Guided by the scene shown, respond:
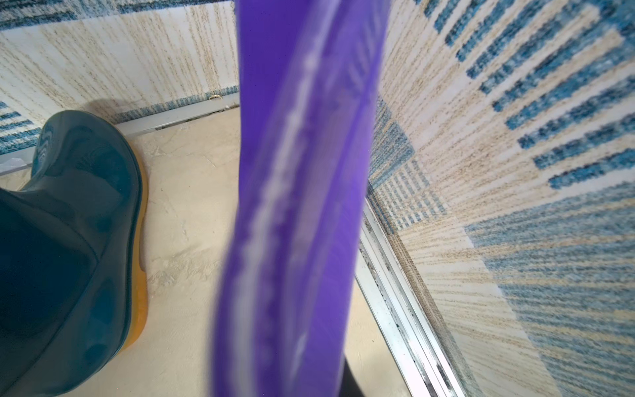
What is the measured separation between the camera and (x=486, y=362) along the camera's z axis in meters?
0.261

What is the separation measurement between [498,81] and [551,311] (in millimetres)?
171

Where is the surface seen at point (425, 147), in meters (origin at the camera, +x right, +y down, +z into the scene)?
(0.115, -0.048, 0.230)

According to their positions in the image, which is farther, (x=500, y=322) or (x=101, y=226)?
(x=500, y=322)

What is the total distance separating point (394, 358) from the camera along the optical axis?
0.268 m

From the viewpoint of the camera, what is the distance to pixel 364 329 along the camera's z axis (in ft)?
0.889

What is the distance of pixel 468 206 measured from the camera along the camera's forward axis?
21.0 cm

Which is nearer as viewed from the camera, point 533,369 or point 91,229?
point 91,229

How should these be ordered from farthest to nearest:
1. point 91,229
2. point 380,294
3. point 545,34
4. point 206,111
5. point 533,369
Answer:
point 206,111 > point 380,294 > point 533,369 > point 91,229 > point 545,34

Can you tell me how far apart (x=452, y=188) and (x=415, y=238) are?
0.099 meters

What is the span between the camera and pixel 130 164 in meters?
0.251

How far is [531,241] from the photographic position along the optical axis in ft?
0.562

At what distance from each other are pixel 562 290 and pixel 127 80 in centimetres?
47.2

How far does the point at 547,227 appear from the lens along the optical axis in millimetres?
159

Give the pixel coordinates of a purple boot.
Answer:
(302, 206)

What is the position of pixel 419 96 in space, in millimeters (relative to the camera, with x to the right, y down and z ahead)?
(102, -90, 214)

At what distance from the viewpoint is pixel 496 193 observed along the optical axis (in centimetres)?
18.2

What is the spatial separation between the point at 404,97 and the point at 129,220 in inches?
12.11
